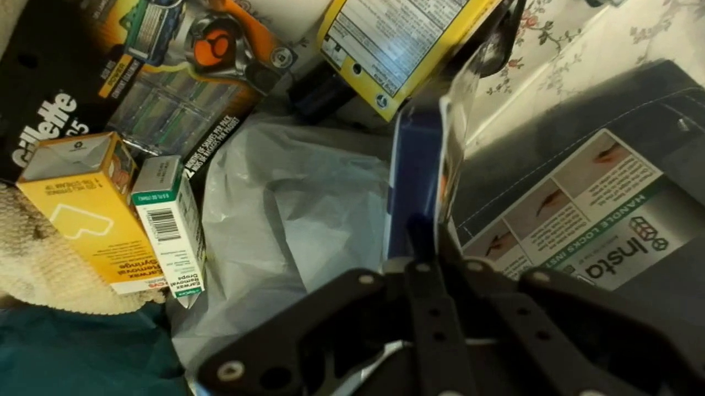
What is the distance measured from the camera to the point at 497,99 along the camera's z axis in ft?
1.251

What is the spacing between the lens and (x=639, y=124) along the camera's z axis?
1.249 feet

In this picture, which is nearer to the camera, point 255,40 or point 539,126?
point 255,40

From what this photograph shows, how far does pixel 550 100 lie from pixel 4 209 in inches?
18.28

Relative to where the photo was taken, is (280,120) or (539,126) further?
(539,126)

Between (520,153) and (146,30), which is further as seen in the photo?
(520,153)

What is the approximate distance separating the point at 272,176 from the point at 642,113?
351 mm

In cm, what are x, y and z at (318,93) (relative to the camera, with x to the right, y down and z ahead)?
(-2.8, -8.0, 29.9)

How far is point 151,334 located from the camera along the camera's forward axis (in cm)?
38.2

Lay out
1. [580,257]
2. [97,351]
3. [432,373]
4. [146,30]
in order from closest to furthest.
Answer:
[432,373], [146,30], [580,257], [97,351]

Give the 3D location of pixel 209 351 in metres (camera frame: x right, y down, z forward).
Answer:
(-0.140, 0.144, 0.387)

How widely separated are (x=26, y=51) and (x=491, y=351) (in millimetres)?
282

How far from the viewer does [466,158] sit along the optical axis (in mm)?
430

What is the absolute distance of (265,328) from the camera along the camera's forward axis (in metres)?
0.098

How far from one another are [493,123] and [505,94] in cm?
3.6

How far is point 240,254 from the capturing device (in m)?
0.331

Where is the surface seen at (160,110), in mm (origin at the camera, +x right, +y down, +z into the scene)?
(-132, -62, 273)

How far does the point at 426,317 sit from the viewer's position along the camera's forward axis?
3.75 inches

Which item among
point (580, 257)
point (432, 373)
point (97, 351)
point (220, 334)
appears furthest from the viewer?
point (220, 334)

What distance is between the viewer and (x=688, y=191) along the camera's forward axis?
0.814 ft

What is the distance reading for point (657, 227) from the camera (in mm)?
253

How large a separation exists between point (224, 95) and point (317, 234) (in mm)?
116

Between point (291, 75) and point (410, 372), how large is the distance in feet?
0.861
